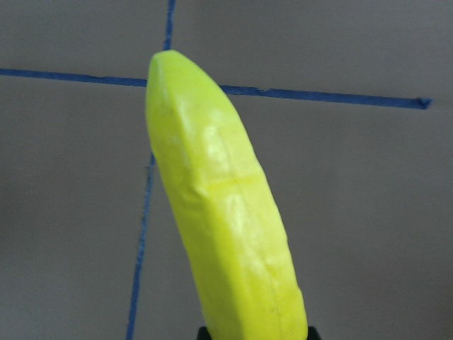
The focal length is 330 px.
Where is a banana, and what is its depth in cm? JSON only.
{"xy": [225, 212], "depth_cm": 11.6}
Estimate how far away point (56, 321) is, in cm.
45.6
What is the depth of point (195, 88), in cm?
12.7
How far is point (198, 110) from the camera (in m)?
0.122
